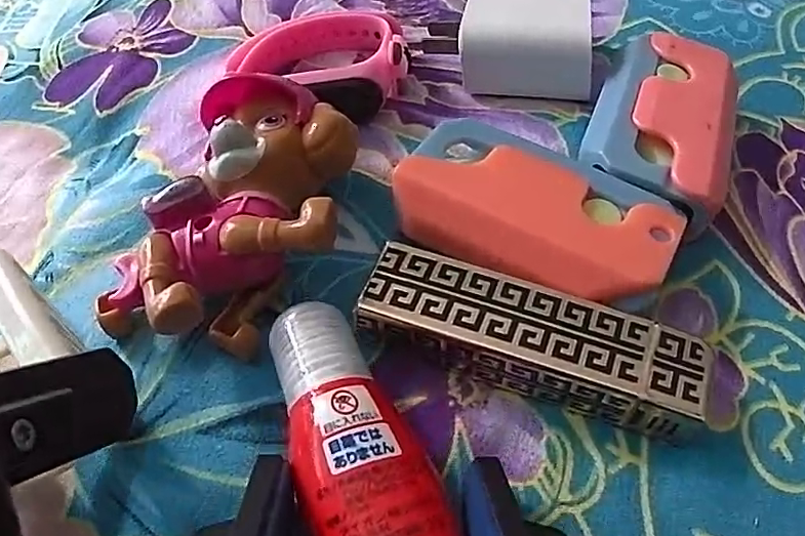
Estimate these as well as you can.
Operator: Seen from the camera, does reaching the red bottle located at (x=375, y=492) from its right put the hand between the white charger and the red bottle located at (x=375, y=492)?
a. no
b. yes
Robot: b
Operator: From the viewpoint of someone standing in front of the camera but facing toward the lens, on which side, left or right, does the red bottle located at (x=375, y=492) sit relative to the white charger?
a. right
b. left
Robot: a
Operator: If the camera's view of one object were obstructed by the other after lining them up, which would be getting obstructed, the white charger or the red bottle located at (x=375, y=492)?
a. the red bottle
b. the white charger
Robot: b
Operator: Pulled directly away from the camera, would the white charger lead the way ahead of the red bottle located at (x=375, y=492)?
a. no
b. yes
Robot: b
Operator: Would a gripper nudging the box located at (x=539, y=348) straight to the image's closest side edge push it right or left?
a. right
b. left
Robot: a
